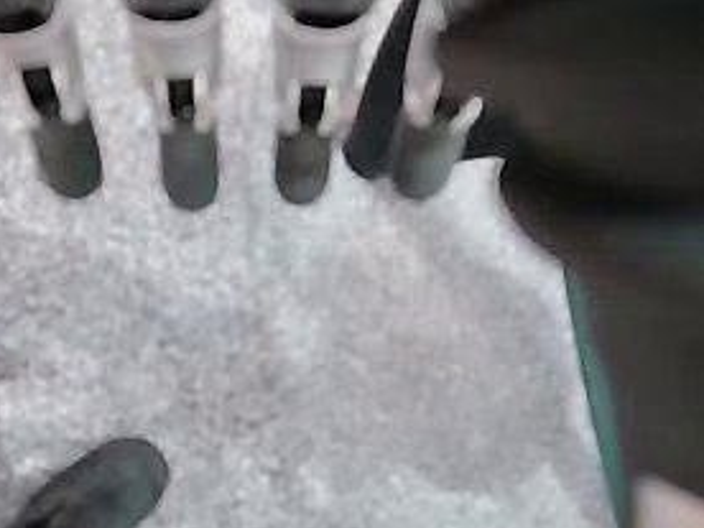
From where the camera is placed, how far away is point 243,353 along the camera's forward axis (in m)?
0.64

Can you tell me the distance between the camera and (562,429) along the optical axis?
758 mm

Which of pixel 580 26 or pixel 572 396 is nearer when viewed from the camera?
pixel 580 26

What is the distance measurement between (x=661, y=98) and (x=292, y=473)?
0.62 m

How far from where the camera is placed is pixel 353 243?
0.71m

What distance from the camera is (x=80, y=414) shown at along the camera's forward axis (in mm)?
576

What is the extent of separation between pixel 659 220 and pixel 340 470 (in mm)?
629

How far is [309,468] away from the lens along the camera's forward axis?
0.64 meters

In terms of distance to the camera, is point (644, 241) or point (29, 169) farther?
point (29, 169)

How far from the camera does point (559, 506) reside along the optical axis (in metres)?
0.74

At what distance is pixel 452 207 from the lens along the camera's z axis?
2.483ft

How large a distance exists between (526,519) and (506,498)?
0.03 meters

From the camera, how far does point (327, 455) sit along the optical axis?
653 mm

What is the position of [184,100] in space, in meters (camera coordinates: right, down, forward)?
(-0.031, -0.029, 0.147)

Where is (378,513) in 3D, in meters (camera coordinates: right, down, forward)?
(0.023, 0.214, 0.661)

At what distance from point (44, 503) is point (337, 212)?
13.62 inches

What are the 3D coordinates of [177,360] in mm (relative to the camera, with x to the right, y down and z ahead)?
(-140, 77, 616)

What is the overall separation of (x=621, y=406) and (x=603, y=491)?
765mm

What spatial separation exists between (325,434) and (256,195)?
0.21m

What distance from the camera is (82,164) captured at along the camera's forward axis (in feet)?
0.51
